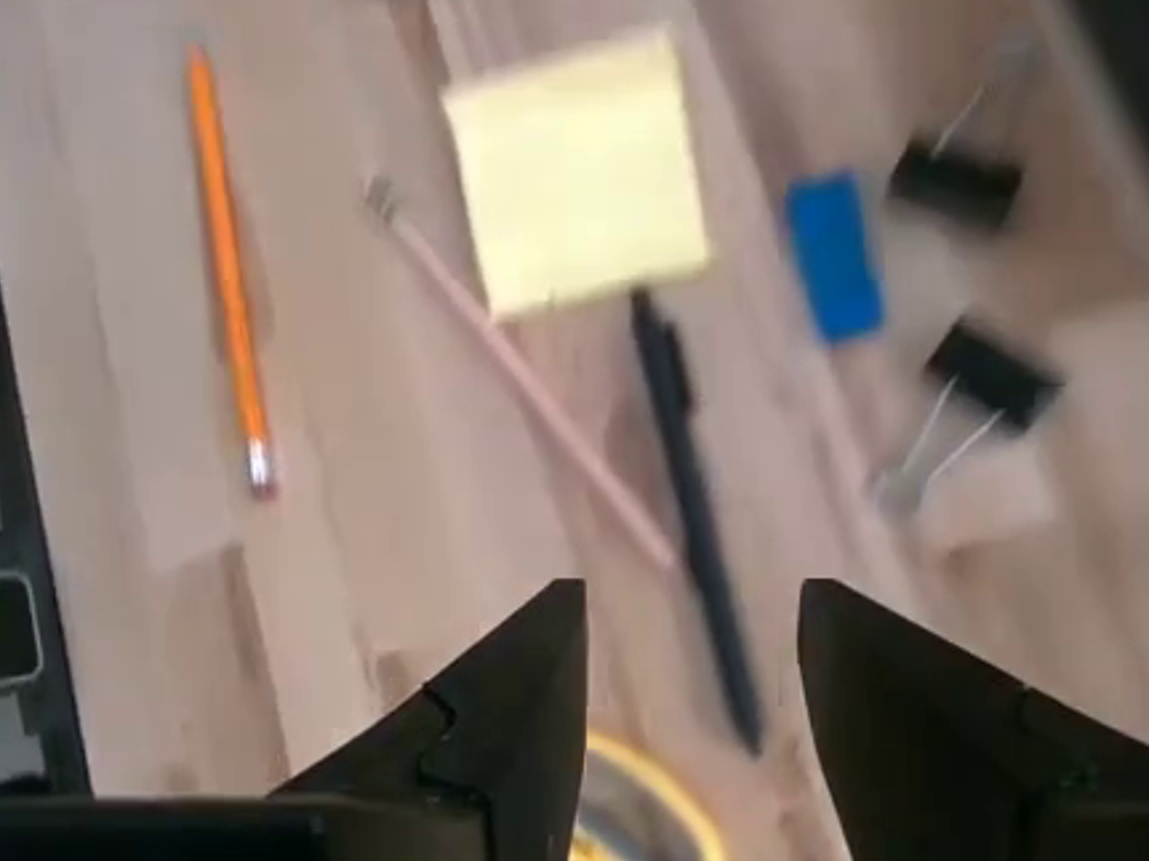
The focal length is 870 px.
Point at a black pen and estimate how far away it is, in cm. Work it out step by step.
Location: (651, 329)
Opposite edges: (646, 292), (754, 752)
Size in pixels = sqrt((754 - 646)**2 + (752 - 292)**2) = 473 px
Real size ~ 14.2 cm
Depth = focal length * real size / size in pixels = 870 * 14.2 / 473 = 26.1 cm
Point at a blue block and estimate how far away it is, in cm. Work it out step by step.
Location: (825, 198)
Opposite edges: (817, 180), (851, 336)
Size in pixels = sqrt((851 - 817)**2 + (336 - 180)**2) = 160 px
Real size ~ 4.8 cm
Depth = focal length * real size / size in pixels = 870 * 4.8 / 160 = 26.1 cm
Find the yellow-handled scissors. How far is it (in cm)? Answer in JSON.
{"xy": [617, 859], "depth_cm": 26.0}
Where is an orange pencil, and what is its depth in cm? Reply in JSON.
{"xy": [209, 123], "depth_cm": 33.6}
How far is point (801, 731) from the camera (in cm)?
24.9
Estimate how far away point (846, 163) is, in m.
0.259
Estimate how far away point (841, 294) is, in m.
0.250
